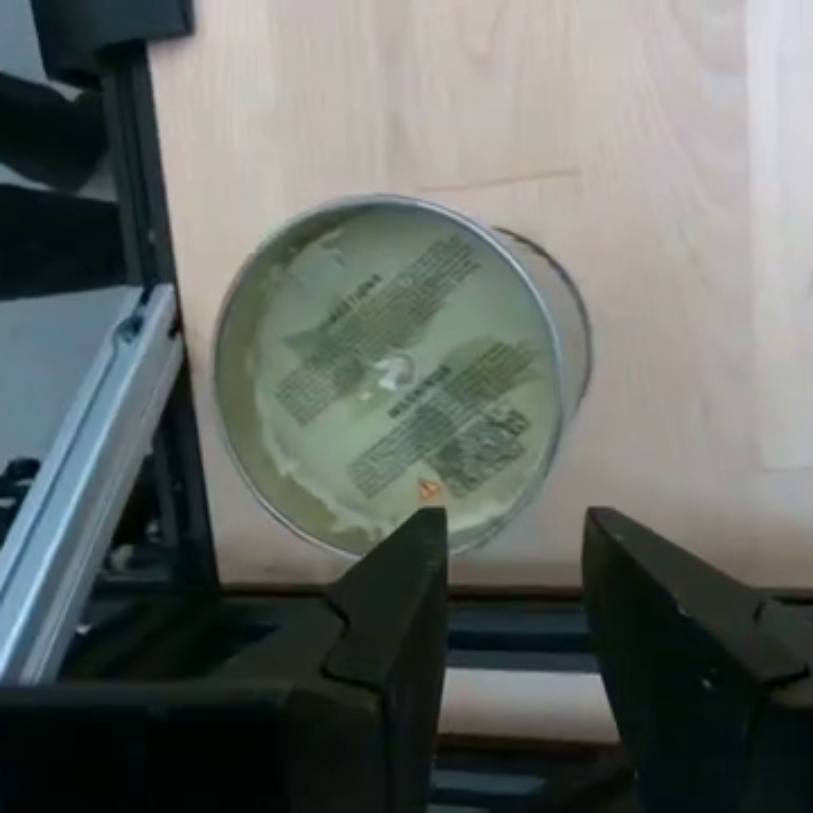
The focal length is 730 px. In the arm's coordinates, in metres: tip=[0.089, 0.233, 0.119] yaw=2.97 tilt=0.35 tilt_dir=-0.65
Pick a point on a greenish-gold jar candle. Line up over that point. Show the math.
Greenish-gold jar candle: at (389, 407)
Going straight down, the gripper lands at: (556, 461)
Gap right in the image: about -0.037 m
Gap up in the image: about 0.009 m
Image right, in the arm's axes = (cos(yaw), sin(yaw)) = (cos(2.97), sin(2.97)) = (-0.985, 0.171)
Image up, in the arm's axes = (-sin(yaw), cos(yaw)) = (-0.171, -0.985)
Move = gap right * image right + gap up * image up = -0.037 * (-0.985, 0.171) + 0.009 * (-0.171, -0.985) = (0.035, -0.015) m
Goal = tip + move = (0.089, 0.233) + (0.035, -0.015) = (0.124, 0.218) m
Length of the move = sqrt(0.035^2 + (-0.015)^2) = 0.038 m
Lined up before moving (within 0.02 m)? 0.038 >= 0.02, so no
